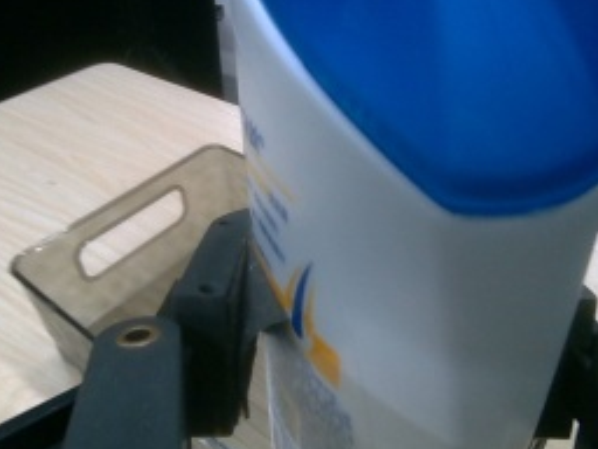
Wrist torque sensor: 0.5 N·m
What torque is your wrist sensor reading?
My wrist torque sensor reads 0.5 N·m.

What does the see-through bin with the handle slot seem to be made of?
It seems to be made of tinted, translucent plastic.

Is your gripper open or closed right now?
My gripper is partly open, with its jaws apart around a container.

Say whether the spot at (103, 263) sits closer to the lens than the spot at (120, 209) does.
no

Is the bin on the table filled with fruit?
No, it isn't.

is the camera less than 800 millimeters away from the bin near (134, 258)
yes

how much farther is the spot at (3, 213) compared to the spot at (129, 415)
374 millimeters

